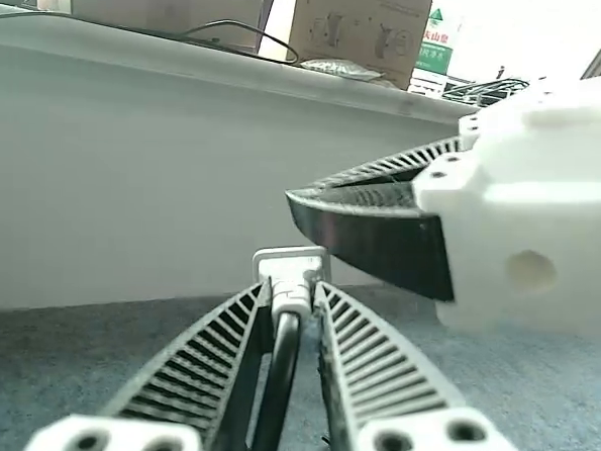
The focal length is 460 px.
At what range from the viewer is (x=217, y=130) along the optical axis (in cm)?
46.7

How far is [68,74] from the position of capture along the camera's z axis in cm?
39.7

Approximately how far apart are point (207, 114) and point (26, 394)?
0.944ft

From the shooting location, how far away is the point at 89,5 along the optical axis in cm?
36.9

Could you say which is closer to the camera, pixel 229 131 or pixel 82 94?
pixel 82 94

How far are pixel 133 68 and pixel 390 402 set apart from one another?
0.377 metres

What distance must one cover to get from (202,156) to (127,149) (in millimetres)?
72

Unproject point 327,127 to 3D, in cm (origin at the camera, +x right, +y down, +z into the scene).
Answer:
(3.1, -11.1, 51.6)

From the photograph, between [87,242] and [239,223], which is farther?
[239,223]

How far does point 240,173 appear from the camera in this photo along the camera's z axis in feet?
1.621

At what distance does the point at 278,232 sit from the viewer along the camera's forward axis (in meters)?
0.539

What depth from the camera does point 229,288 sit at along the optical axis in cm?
53.7

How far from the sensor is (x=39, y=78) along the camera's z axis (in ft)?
1.281

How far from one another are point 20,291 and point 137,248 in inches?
4.47

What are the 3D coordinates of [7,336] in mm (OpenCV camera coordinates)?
(-268, 101, 421)

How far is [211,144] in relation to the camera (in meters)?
0.470

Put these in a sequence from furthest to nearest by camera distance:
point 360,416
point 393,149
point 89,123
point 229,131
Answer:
1. point 393,149
2. point 229,131
3. point 89,123
4. point 360,416

